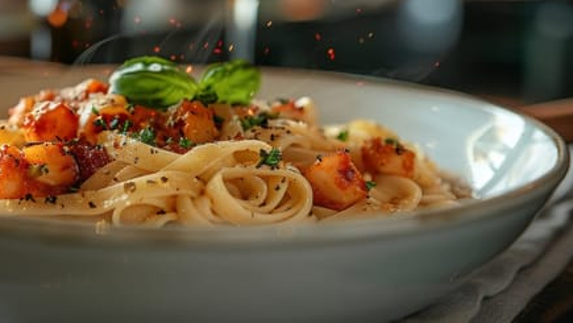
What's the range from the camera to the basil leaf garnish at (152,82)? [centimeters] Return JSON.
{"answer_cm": 51.0}
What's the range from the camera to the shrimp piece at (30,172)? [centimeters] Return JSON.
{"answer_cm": 45.2}
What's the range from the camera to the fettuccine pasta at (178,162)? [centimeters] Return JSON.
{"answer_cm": 47.8}
